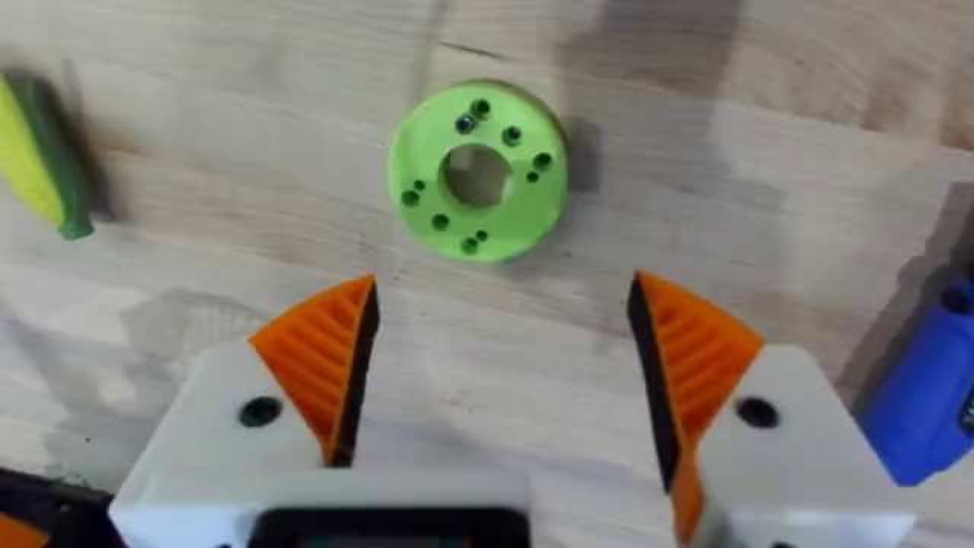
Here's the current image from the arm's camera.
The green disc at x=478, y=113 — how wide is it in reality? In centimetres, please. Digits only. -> 8.7
